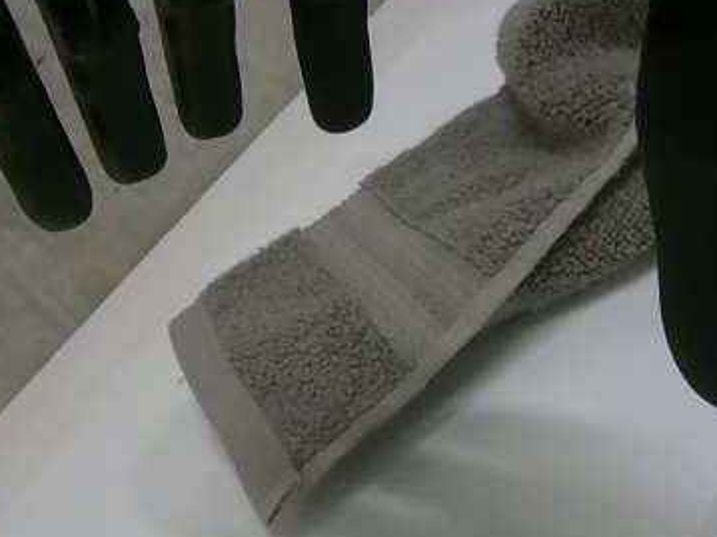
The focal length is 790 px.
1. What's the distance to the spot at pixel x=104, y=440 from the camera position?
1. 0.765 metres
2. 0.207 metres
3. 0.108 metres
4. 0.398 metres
4. 0.398 metres
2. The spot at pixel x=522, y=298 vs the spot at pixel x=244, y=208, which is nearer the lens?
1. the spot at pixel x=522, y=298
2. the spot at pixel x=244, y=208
1. the spot at pixel x=522, y=298
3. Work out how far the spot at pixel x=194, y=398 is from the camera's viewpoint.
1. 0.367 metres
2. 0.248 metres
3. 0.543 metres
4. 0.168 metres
1. 0.367 metres
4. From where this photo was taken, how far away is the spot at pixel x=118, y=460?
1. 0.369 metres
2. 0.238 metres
1. 0.369 metres
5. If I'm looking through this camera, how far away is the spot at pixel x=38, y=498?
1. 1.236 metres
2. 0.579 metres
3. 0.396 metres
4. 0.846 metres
3. 0.396 metres
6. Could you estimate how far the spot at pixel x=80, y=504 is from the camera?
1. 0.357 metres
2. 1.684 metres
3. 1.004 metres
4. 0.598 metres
1. 0.357 metres
